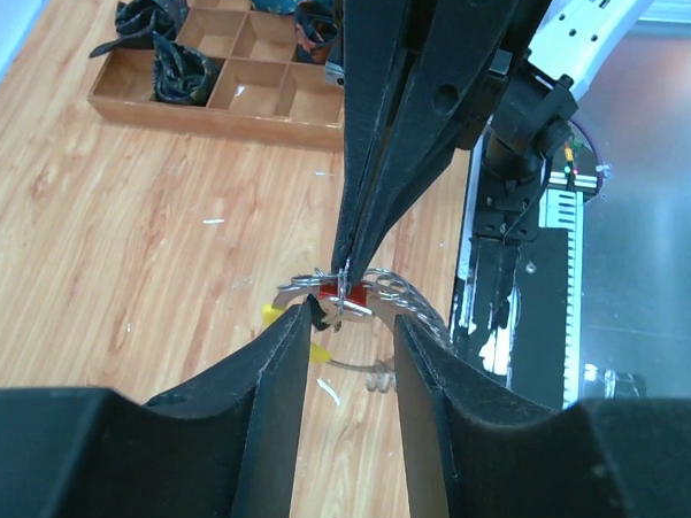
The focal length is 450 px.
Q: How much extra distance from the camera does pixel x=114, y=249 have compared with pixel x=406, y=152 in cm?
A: Depth difference is 39 centimetres.
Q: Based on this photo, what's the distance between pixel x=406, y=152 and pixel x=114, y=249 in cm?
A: 50 centimetres or so.
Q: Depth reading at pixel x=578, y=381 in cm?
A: I'd estimate 44 centimetres.
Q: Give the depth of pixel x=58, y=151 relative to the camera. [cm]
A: 62 centimetres or so.
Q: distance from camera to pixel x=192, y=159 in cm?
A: 59 centimetres from the camera.
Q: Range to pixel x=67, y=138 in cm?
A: Its depth is about 63 centimetres.
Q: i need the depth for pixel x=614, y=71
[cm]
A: Depth: 58 centimetres.
